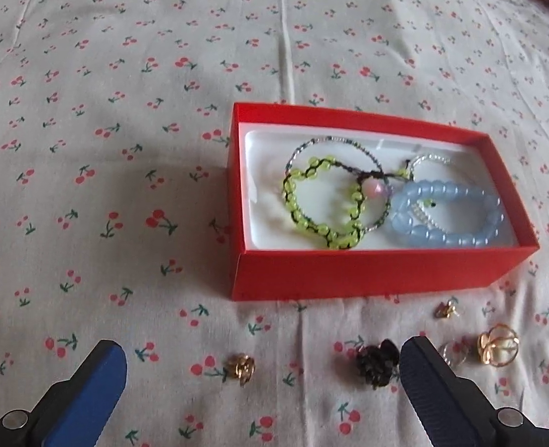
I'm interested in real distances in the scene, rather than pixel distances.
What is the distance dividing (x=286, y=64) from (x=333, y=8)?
0.417 feet

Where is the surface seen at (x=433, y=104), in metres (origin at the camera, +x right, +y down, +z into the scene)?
(0.145, -0.109, 0.298)

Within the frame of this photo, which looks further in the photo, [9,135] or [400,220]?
[9,135]

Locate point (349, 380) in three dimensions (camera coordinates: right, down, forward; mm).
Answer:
(41, 85, 182)

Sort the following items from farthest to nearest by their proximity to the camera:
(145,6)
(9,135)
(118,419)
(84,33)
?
(145,6) > (84,33) > (9,135) > (118,419)

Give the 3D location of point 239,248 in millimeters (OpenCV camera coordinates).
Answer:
(-15, 11, 153)

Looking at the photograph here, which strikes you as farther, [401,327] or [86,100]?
[86,100]

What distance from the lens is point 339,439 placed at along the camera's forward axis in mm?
163

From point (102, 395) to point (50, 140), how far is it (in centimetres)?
21.6

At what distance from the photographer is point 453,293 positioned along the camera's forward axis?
0.22 metres

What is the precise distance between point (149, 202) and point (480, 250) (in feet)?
0.63

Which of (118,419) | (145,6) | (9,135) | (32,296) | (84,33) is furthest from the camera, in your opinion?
(145,6)

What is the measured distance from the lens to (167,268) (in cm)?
19.5

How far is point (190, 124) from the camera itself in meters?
0.25

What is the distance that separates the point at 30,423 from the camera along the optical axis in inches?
2.42

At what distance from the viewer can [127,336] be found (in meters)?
0.17

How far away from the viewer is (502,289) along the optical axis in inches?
8.78

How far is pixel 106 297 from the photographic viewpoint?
18.1cm

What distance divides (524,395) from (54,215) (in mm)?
329

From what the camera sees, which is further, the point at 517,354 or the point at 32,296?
the point at 517,354

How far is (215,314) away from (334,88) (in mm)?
208

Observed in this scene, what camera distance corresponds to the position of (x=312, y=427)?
16.5 centimetres

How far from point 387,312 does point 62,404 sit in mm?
180
